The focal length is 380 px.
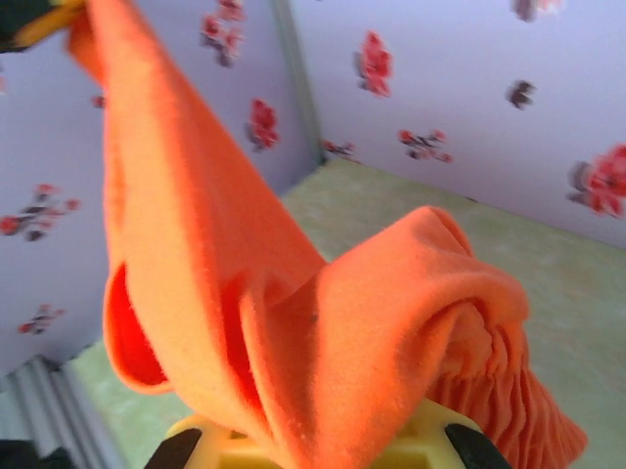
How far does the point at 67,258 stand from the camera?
660 millimetres

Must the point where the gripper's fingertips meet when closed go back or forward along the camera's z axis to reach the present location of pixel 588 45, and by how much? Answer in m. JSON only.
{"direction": "forward", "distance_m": 0.365}

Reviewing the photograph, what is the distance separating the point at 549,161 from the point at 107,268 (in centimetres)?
78.4

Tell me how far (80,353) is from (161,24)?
61.7 cm

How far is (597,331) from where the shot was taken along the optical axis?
19.50 inches

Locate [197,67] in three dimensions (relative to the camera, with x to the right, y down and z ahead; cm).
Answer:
(-21.8, -30.8, 69.6)

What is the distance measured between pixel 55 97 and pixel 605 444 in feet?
2.750

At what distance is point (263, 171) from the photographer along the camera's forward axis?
89.4 cm

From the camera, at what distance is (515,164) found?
2.030ft

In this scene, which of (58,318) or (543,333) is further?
(58,318)

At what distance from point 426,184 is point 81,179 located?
0.641m

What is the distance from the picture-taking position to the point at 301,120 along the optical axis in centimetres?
91.1

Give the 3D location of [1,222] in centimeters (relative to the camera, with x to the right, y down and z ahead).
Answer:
(-47.9, -2.0, 57.4)

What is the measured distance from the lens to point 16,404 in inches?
24.27

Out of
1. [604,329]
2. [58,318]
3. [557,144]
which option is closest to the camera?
[604,329]

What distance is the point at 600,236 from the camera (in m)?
0.589

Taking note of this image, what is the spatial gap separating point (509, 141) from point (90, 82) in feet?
2.183

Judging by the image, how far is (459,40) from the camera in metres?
0.563

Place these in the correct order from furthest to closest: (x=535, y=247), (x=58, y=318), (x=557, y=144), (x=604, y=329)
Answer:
(x=58, y=318), (x=535, y=247), (x=557, y=144), (x=604, y=329)

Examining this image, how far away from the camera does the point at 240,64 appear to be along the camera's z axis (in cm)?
75.2

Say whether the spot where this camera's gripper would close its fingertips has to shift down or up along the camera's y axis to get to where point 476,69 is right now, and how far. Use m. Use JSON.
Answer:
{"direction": "up", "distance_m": 0.287}

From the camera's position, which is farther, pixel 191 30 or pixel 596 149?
pixel 191 30

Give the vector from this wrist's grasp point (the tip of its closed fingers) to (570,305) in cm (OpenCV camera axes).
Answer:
(35.6, 6.2, 43.6)

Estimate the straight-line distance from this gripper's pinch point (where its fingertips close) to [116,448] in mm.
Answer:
578

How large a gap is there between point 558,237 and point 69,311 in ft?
2.837

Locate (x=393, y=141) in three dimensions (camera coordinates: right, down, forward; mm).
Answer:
(160, -193, 782)

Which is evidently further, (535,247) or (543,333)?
(535,247)
